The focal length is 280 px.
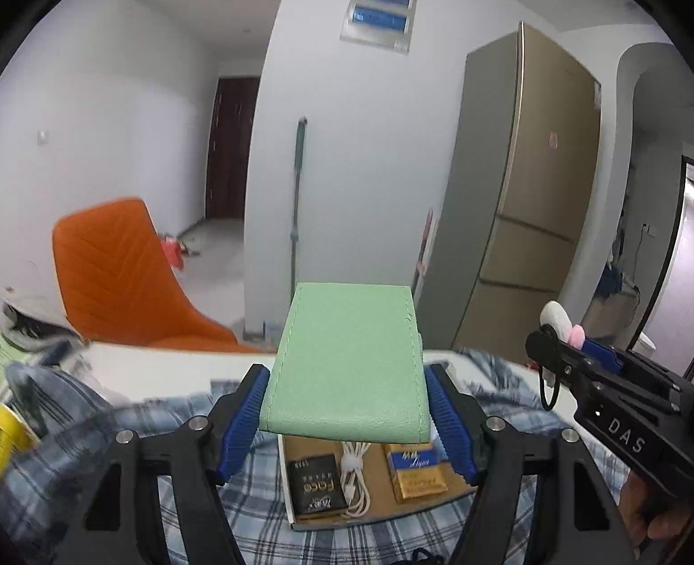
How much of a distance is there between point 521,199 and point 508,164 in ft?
0.431

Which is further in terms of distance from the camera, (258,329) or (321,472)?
(258,329)

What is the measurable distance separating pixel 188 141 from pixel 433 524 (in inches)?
146.09

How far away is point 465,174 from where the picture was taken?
42.24 inches

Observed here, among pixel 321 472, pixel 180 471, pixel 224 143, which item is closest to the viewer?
pixel 180 471

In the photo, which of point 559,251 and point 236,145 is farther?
point 236,145

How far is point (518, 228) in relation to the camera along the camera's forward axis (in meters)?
0.850

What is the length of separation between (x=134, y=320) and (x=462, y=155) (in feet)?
4.713

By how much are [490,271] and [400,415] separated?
973mm

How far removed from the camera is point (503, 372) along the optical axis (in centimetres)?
41.3

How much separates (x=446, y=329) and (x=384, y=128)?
963mm

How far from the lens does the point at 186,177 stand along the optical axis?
279.3 cm

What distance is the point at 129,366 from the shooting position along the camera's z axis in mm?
305

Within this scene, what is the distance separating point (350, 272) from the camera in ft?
4.633

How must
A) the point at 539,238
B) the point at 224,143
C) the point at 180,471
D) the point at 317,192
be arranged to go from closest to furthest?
the point at 180,471 < the point at 539,238 < the point at 317,192 < the point at 224,143

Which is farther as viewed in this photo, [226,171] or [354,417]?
[226,171]

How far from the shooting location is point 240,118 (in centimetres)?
308.2

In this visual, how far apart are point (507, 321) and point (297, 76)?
1420 mm

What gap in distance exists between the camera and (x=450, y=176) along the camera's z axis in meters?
1.218

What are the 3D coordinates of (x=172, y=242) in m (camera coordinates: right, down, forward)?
(-1.488, -0.362, 1.995)

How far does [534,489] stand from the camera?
214mm

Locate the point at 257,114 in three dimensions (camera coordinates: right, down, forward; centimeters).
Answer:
(-40.2, -76.1, 102.6)

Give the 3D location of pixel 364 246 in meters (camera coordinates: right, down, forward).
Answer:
(0.087, -0.181, 1.362)
